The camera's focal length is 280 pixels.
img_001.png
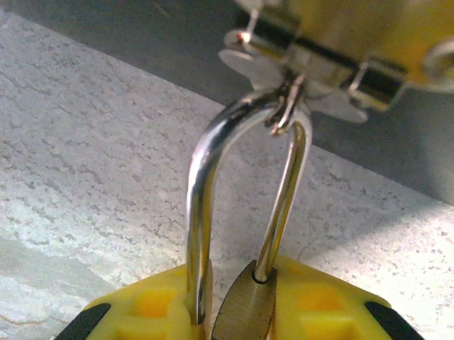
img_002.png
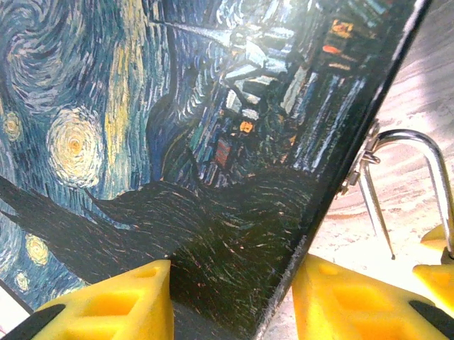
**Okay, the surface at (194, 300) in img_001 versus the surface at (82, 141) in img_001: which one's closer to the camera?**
the surface at (194, 300) in img_001

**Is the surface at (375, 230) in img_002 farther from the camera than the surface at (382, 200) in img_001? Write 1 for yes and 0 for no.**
1

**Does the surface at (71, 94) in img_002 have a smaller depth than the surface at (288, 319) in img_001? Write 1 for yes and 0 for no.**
0

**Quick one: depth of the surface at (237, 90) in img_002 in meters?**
~0.07m

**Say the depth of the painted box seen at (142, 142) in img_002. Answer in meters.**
~0.09m

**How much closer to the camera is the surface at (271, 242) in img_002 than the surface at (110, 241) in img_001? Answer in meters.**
0.02m

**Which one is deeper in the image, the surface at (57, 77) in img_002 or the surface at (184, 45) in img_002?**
the surface at (57, 77) in img_002

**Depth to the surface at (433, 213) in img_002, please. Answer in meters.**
~0.13m

